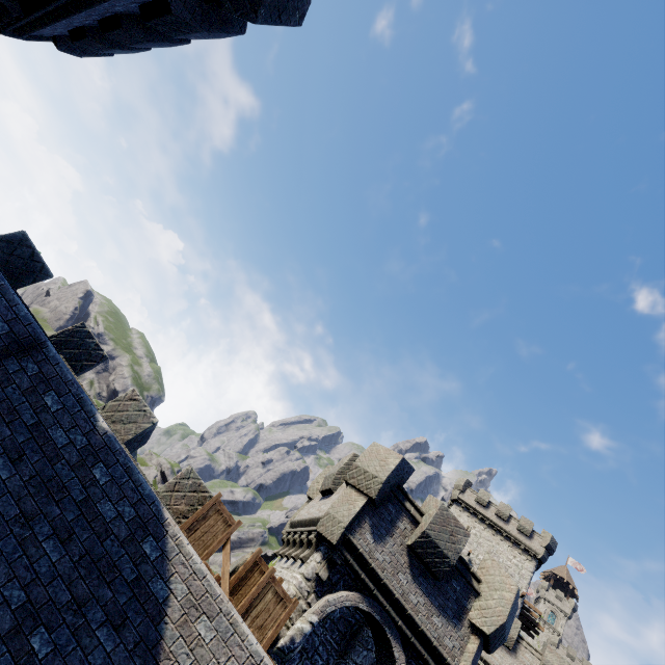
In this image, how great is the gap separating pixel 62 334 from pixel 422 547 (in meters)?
12.9

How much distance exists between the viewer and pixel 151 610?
4.98 metres

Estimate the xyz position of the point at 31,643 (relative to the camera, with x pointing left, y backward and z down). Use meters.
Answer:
(4.02, -4.44, 4.16)

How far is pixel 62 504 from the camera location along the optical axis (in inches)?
206

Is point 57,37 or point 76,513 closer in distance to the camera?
point 76,513

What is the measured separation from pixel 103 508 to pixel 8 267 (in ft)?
24.9

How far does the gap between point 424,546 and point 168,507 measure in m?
7.80

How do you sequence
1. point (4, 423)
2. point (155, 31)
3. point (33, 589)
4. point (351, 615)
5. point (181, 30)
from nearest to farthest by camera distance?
point (33, 589), point (4, 423), point (181, 30), point (155, 31), point (351, 615)

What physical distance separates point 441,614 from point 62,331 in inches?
563

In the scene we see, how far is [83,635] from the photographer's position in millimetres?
4633

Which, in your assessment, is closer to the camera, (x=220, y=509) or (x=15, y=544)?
(x=15, y=544)

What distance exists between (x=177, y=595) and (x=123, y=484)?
1943mm

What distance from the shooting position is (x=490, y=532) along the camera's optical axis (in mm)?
39500

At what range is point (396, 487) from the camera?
1162 centimetres

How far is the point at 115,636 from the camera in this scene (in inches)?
186

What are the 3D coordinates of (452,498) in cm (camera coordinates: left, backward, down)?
(-1543, -4275, 2131)

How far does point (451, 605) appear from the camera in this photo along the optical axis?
33.8 feet

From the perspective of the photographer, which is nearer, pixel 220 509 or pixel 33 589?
pixel 33 589

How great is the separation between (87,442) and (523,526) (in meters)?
47.4

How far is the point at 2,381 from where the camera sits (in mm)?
5750

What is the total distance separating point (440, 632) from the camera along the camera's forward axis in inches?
387

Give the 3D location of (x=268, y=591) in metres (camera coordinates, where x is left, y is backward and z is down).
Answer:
(1.68, -8.73, 6.81)

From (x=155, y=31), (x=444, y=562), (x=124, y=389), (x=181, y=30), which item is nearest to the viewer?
(x=181, y=30)
